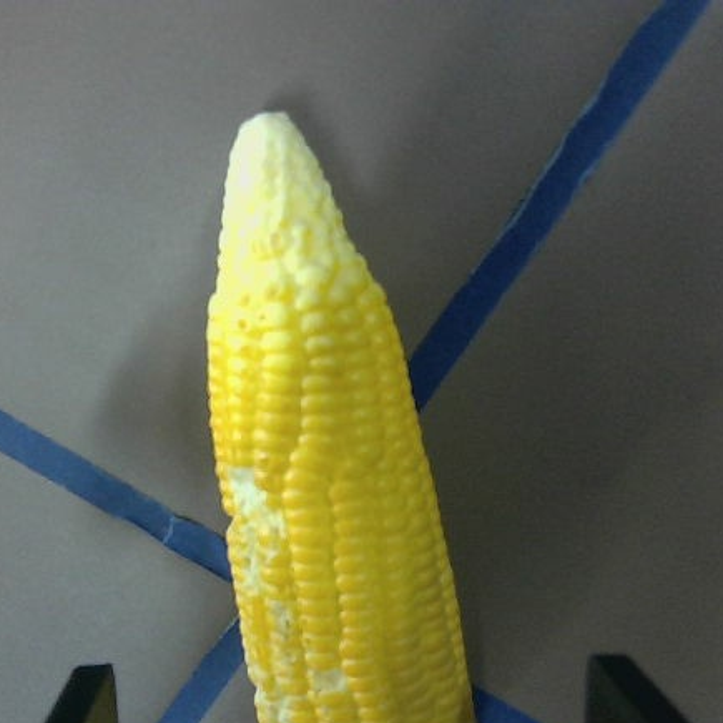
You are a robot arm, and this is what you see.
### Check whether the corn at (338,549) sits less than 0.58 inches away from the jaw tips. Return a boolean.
false

